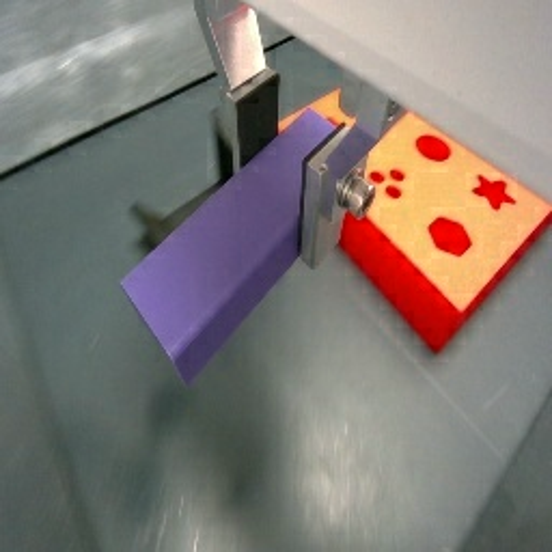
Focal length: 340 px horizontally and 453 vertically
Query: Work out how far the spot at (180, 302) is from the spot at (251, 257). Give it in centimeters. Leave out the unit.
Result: 3.0
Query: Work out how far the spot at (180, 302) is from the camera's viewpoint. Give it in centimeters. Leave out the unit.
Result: 12.3
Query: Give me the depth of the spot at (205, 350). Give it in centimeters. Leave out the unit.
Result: 12.9
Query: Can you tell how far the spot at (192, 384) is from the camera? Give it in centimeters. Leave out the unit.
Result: 27.4
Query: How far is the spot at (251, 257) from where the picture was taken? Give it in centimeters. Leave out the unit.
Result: 13.1
